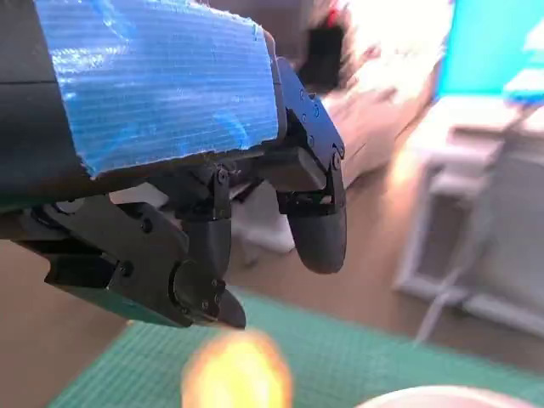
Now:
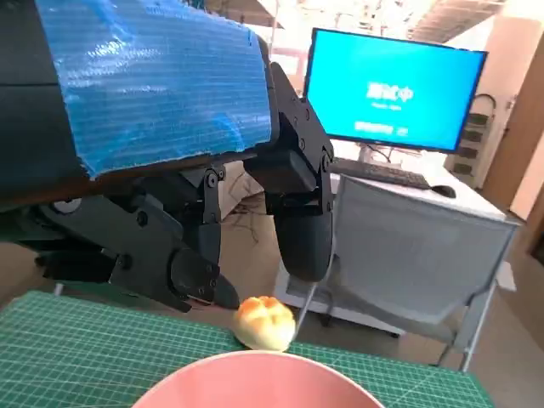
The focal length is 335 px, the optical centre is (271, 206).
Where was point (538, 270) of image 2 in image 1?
out of view
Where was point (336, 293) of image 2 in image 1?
[481, 286]
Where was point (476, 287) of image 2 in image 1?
out of view
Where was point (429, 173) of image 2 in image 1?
out of view
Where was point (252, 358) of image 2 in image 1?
[446, 396]
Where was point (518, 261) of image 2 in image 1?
out of view
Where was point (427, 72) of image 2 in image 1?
out of view
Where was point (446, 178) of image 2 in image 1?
out of view
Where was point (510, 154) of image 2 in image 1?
out of view
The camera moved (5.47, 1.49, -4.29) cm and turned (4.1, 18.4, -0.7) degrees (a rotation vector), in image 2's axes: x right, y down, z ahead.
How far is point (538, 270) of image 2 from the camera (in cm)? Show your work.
Same point in image 1: out of view, so can't triangulate
Depth by eye ≈ 252.8 cm
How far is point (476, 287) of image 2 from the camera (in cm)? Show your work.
Same point in image 1: out of view, so can't triangulate
Depth by eye ≈ 85.3 cm
